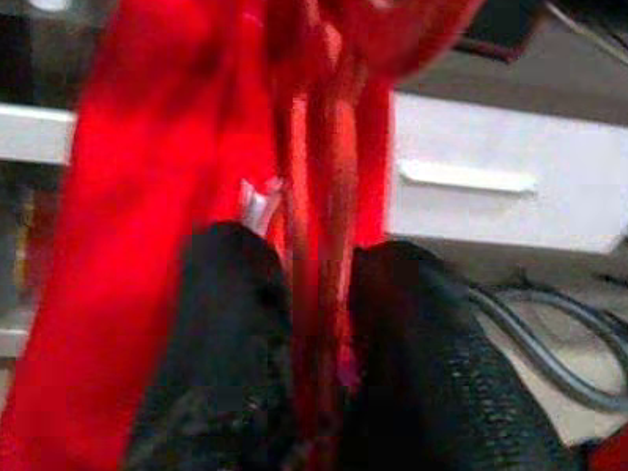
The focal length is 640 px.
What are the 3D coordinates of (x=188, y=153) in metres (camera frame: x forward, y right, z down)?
(0.131, -0.027, -0.017)

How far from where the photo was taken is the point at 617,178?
932 mm

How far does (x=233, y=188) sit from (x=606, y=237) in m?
1.022

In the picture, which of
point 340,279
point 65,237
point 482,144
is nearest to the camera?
point 340,279

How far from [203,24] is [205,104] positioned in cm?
1.6

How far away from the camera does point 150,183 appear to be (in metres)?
0.131

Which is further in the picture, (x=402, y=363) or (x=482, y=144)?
(x=482, y=144)

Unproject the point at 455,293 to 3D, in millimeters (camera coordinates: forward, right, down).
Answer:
(79, 17, 7)

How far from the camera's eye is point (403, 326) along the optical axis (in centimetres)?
7.4

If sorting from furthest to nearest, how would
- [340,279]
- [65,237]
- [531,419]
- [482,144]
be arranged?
[482,144] > [65,237] > [340,279] > [531,419]

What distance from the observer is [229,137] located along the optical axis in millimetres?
132

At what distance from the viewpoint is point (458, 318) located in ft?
0.242

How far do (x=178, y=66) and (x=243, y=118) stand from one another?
0.058 feet

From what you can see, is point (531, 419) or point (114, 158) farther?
point (114, 158)

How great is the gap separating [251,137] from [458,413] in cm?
8.1

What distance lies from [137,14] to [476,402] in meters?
0.103

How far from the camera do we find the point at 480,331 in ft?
0.242

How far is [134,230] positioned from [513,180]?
0.818 m

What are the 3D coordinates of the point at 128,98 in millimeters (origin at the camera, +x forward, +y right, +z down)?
(131, -39, -29)

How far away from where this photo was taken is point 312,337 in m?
0.085

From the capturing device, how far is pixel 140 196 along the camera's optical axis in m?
0.130

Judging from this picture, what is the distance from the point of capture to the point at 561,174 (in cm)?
89.6

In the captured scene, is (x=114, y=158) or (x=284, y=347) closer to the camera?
(x=284, y=347)
